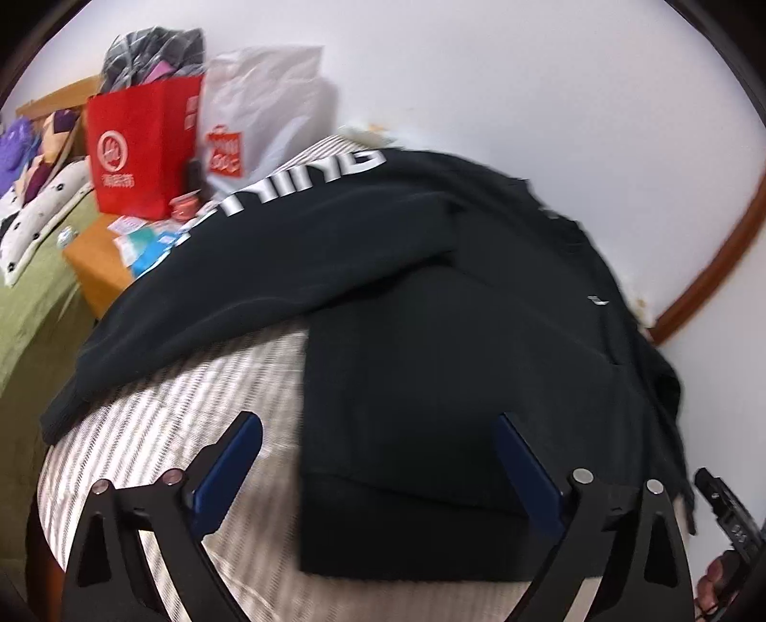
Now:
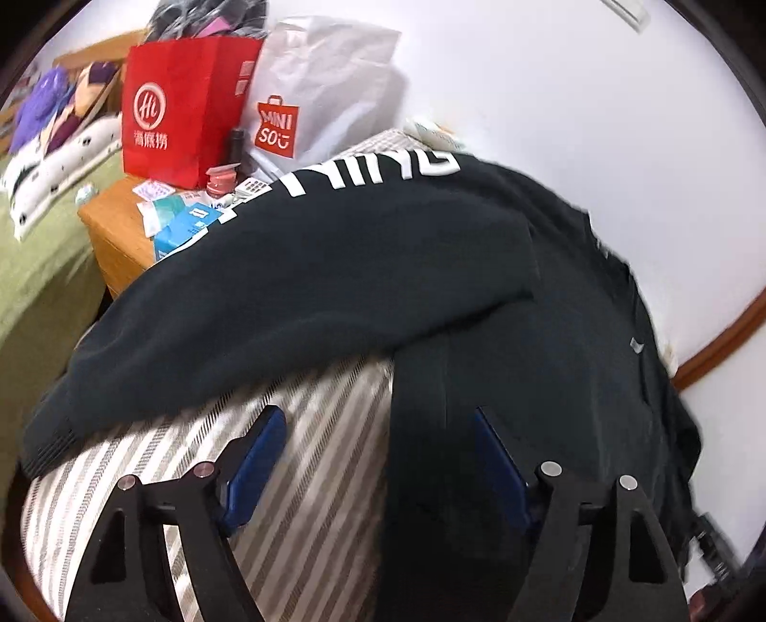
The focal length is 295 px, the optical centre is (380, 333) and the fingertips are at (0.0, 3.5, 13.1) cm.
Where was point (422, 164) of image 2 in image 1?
[345, 166]
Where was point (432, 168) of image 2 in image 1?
[355, 167]
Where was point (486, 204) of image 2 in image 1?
[411, 189]
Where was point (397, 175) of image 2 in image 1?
[321, 180]
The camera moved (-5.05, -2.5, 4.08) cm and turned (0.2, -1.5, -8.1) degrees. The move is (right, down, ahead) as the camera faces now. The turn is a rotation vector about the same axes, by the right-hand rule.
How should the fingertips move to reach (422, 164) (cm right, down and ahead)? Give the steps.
In image 1: (345, 166)
Lens distortion: too large to triangulate
Estimated depth ~ 27.8 cm
Right of the camera ~ 4.5 cm
Down from the camera ~ -18.2 cm
Offset = (right, down, depth) - fingertips = (4.5, -18.2, 27.8) - (0.0, 3.5, 13.1) = (4.5, -21.7, 14.7) cm
Between the fingers? no
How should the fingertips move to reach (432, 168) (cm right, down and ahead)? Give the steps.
In image 1: (355, 167)
Lens distortion: too large to triangulate
Estimated depth ~ 28.3 cm
Right of the camera ~ 5.7 cm
Down from the camera ~ -18.1 cm
Offset = (right, down, depth) - fingertips = (5.7, -18.1, 28.3) - (0.0, 3.5, 13.1) = (5.7, -21.6, 15.2) cm
Between the fingers? no
